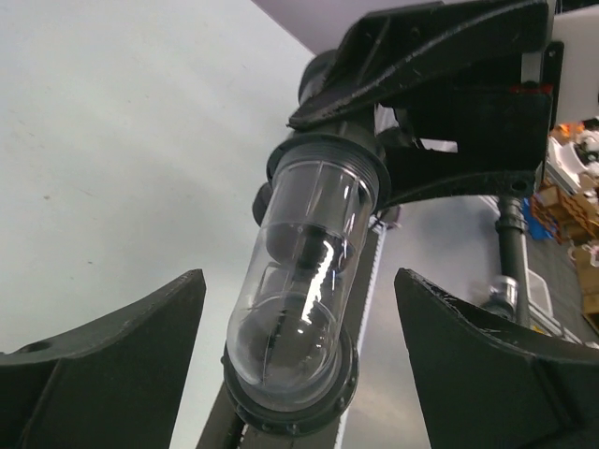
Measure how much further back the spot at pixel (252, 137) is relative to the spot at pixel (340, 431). ~107 millimetres
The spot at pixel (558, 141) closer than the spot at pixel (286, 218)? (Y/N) N
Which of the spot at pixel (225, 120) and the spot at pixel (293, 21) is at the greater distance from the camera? the spot at pixel (293, 21)
